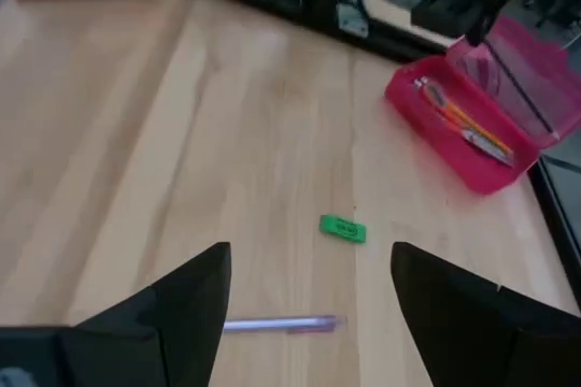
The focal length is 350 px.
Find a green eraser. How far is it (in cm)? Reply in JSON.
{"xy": [336, 226], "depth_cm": 35.4}
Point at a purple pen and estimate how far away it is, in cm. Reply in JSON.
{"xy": [314, 323], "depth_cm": 29.8}
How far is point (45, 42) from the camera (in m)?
0.362
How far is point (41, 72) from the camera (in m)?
0.343
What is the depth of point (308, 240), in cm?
34.2
